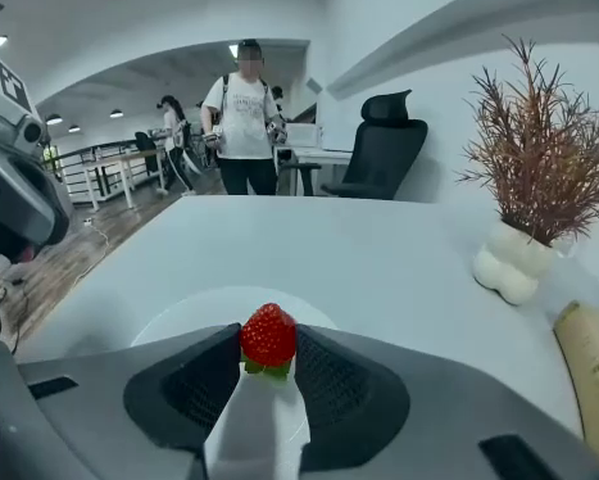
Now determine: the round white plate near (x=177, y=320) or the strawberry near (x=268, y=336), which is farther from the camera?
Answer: round white plate
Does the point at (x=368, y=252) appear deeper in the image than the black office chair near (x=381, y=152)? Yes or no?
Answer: No
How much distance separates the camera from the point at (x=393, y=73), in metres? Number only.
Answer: 0.986
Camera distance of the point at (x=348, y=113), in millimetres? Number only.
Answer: 1775
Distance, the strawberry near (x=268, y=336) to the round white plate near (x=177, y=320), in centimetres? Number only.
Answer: 7.9
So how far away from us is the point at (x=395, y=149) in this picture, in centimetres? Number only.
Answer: 84.4
